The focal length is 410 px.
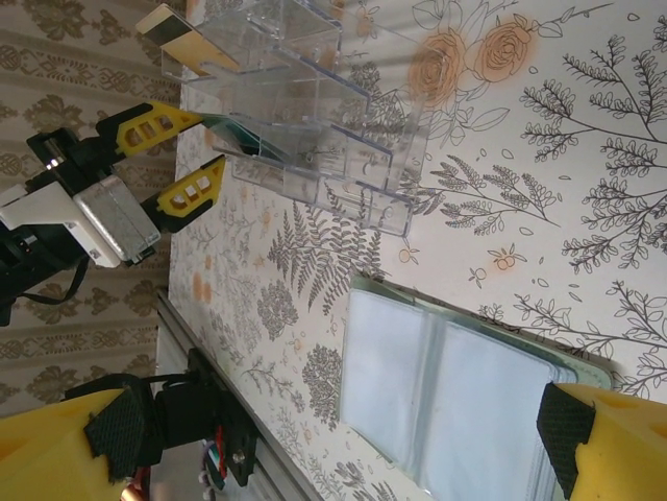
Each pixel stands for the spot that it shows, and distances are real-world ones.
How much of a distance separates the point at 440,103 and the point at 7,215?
227mm

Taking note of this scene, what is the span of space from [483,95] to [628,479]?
174 mm

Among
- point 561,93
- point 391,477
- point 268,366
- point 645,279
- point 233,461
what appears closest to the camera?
point 645,279

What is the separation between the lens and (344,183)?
0.286 m

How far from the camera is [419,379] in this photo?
0.734ft

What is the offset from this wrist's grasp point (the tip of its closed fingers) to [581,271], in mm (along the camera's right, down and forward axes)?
(97, -27, 69)

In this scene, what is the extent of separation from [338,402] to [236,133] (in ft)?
0.676

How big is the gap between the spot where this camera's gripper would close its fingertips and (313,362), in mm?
235

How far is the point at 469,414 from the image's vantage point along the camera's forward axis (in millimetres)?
199

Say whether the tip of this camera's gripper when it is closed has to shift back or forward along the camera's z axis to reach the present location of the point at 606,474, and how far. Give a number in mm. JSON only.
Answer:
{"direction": "back", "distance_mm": 20}

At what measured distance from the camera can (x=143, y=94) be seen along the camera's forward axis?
63.8cm

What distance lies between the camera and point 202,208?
0.295 meters

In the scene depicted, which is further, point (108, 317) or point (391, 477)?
point (108, 317)

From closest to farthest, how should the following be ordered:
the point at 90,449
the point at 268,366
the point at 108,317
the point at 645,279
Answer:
the point at 90,449, the point at 645,279, the point at 268,366, the point at 108,317

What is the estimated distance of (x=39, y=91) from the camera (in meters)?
0.564

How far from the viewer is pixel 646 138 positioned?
144 mm

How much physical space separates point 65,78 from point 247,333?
1.548ft

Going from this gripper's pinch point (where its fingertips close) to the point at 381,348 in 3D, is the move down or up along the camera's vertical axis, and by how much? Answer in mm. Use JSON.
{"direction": "down", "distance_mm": 23}

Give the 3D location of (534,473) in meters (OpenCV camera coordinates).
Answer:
(0.085, 0.096, 0.173)

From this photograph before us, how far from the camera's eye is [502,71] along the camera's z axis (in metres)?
0.189

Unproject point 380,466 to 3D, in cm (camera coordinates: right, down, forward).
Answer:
(2.8, 13.8, 25.9)

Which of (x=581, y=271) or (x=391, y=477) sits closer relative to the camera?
(x=581, y=271)

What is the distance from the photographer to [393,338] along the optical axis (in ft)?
0.778

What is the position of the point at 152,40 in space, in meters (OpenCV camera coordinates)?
(-0.125, -0.142, 0.273)

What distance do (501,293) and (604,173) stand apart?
0.218 ft

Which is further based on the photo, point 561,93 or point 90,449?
point 561,93

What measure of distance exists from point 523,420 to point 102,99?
684 mm
